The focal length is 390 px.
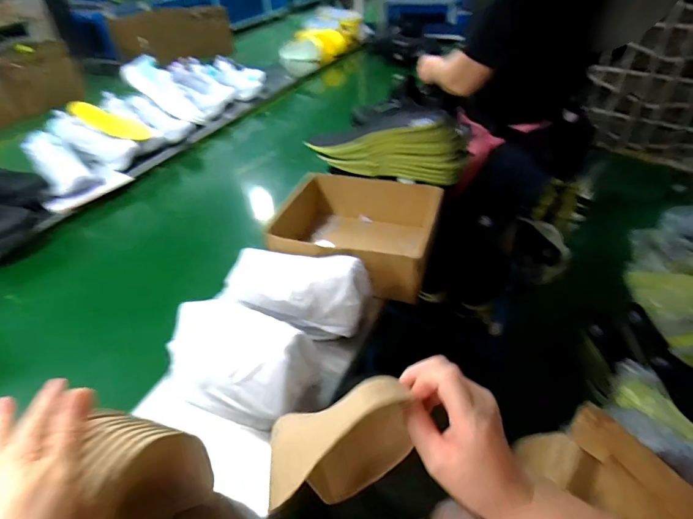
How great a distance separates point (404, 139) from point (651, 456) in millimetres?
673

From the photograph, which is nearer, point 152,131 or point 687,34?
point 152,131

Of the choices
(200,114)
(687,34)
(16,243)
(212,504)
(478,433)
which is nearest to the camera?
(478,433)

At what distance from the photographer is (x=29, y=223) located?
828mm

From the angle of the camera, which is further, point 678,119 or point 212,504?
point 678,119

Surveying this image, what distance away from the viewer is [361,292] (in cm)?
54.1

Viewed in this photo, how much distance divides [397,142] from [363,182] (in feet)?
0.33

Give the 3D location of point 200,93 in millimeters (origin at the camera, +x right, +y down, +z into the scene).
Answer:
(-495, -563, 1318)

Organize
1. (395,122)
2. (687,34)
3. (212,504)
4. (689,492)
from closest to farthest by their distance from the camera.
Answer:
(212,504), (689,492), (395,122), (687,34)

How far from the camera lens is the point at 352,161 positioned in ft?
2.51

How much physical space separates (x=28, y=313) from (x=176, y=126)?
638 millimetres

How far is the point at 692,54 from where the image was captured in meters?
1.46

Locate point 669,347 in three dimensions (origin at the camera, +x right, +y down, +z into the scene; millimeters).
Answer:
(904, 246, 1088)

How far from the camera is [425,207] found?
28.70 inches

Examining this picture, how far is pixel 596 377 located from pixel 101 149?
1.55 m

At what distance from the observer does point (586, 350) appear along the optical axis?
1183 mm

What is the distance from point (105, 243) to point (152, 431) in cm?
72.1

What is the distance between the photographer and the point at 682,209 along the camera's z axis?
1.44m

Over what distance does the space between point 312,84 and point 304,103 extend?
10.14 inches

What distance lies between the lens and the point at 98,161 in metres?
1.04

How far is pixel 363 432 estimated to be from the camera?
382 millimetres

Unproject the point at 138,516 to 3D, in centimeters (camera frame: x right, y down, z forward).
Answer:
(-20.4, 25.1, 38.0)

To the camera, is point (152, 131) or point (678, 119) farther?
point (678, 119)
